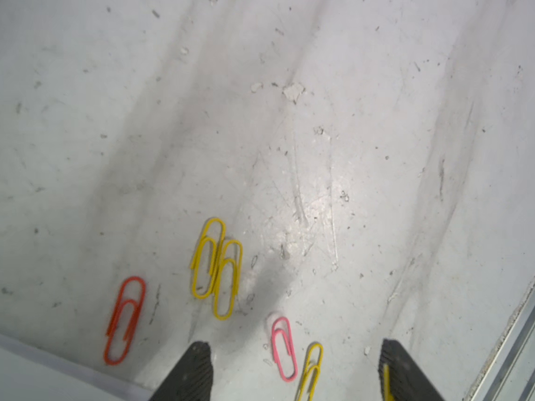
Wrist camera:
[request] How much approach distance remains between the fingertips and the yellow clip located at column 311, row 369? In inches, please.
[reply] 0.9
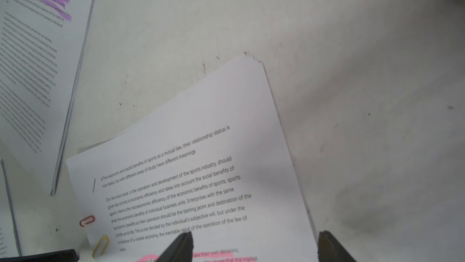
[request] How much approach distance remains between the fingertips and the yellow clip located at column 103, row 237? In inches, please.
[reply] 2.3
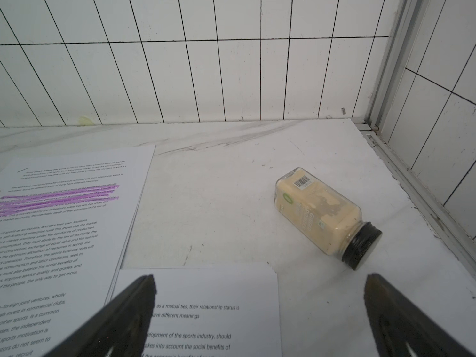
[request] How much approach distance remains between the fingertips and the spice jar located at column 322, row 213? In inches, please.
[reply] 3.9
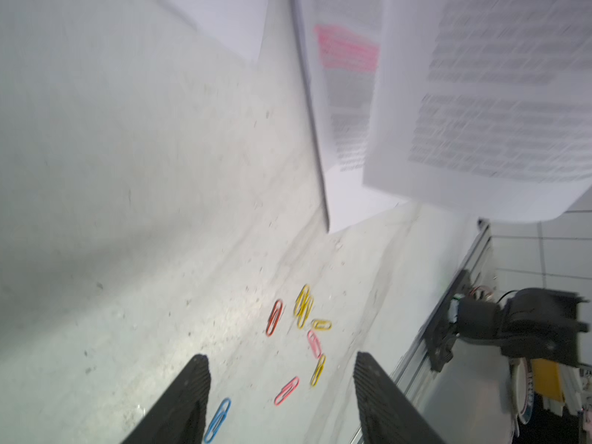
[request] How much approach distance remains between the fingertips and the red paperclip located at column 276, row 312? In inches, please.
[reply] 3.5
